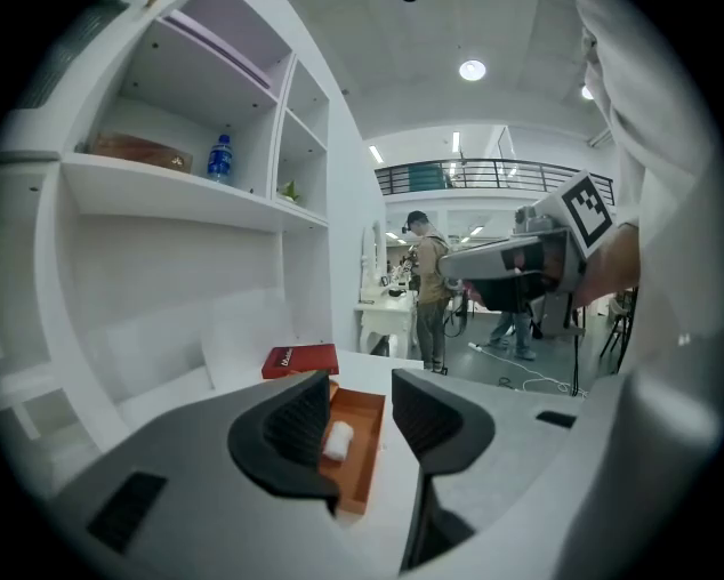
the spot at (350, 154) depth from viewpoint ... 129.9 centimetres
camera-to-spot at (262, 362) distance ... 58.4 centimetres
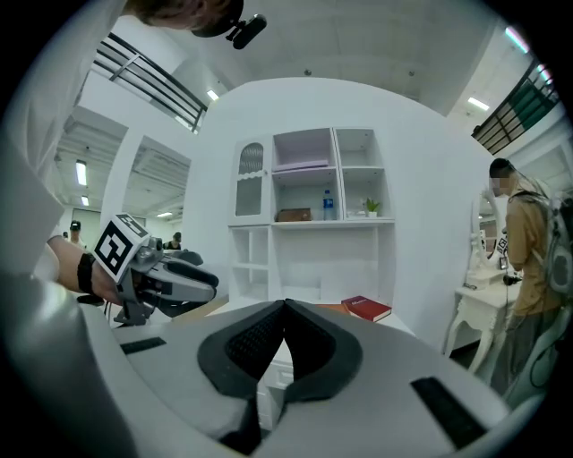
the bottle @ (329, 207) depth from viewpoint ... 84.5 centimetres
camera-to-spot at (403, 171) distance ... 78.2 centimetres
